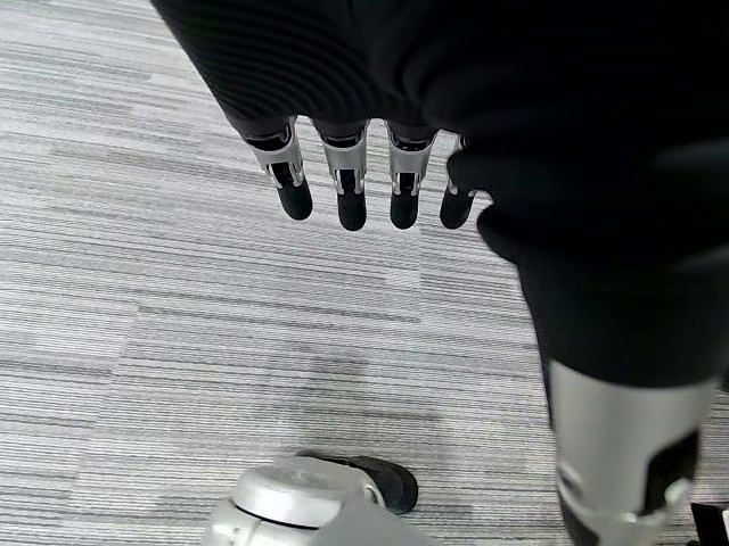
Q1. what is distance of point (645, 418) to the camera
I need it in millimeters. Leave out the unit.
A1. 67

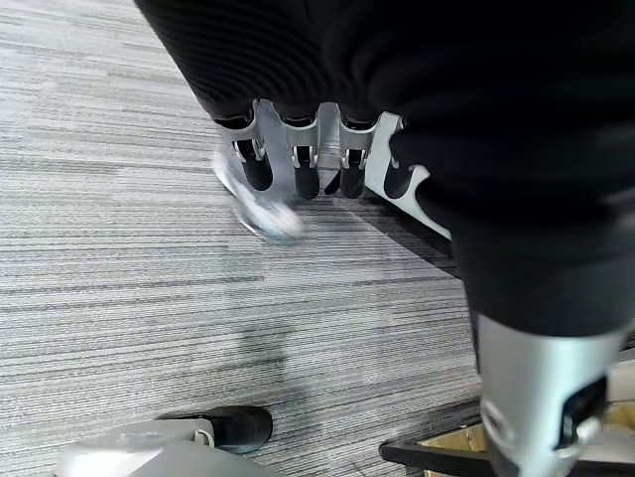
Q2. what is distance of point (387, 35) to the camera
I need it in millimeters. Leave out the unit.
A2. 54

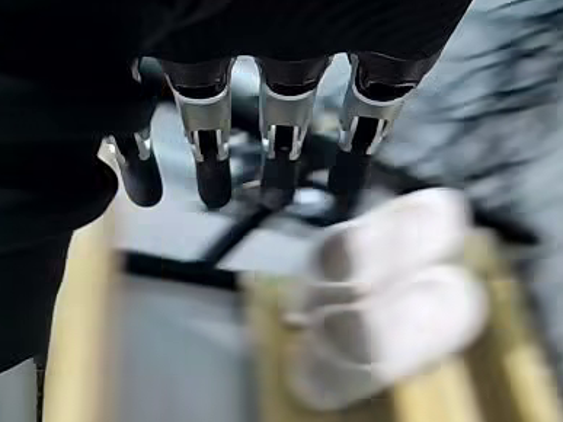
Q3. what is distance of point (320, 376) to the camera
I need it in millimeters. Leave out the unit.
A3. 513

